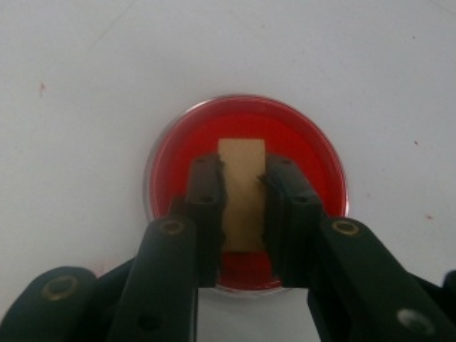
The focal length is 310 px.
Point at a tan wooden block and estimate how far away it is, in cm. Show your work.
Pixel: (241, 188)
Opposite edges: (242, 138), (242, 251)
Span in the image = 251 - 138 = 113 px
Actual span: about 3.5 cm
Distance from the camera = focal length * actual span / span in the image = 310 * 3.5 / 113 = 9.6 cm
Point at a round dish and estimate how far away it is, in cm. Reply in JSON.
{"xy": [312, 153], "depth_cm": 12.6}
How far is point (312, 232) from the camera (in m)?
0.07
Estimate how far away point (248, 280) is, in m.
0.11
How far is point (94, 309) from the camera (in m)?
0.06
